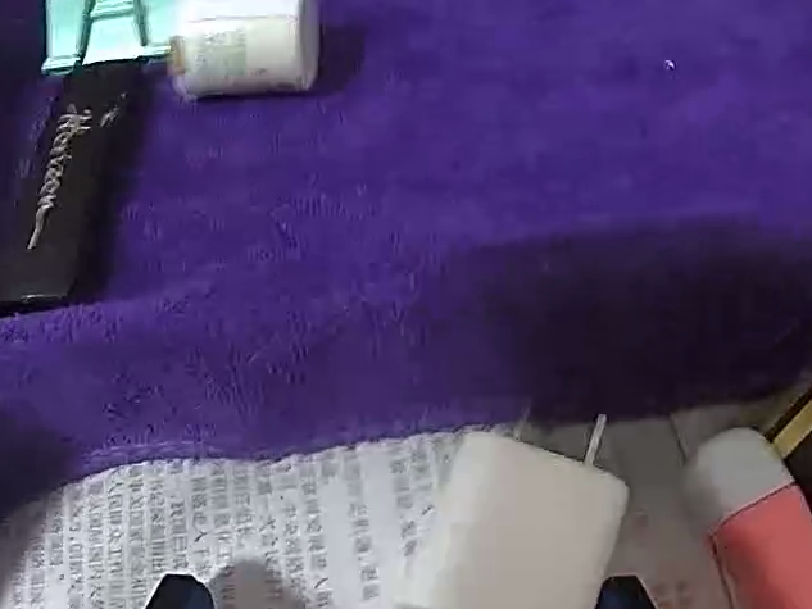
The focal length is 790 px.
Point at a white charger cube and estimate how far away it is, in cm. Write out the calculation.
Pixel: (515, 560)
Opposite edges: (432, 524), (599, 590)
Apparent span = √((599 − 432)² + (590 − 524)²) = 180 px
True span ≈ 2.5 cm
Distance = focal length × true span ÷ apparent span = 790 × 2.5 ÷ 180 = 11.0 cm
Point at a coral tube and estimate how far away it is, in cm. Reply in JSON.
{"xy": [810, 592], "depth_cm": 11.0}
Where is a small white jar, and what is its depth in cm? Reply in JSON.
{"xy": [252, 37], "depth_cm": 16.5}
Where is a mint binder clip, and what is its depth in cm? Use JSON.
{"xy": [110, 9], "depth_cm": 18.9}
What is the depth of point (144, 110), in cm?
18.5
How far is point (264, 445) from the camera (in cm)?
13.6
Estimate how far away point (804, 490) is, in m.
0.125
